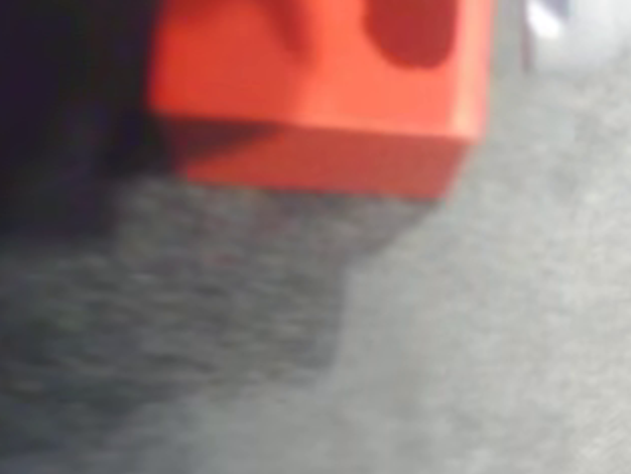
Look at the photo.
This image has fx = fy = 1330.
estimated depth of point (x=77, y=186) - 0.10 m
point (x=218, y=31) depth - 0.09 m
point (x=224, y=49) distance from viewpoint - 0.09 m
